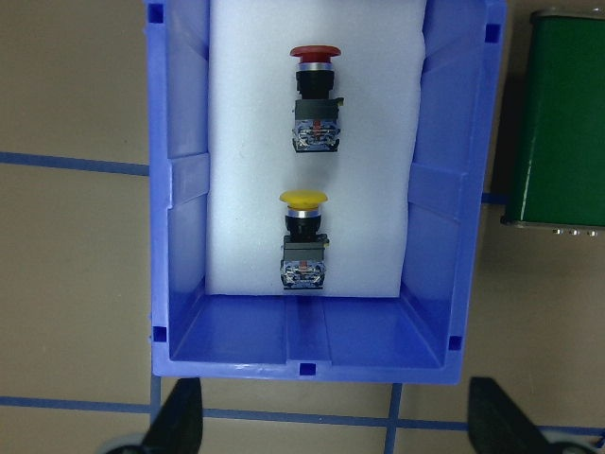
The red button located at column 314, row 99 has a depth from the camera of 13in.
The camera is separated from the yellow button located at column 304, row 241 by 14in.
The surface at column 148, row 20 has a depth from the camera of 10in.
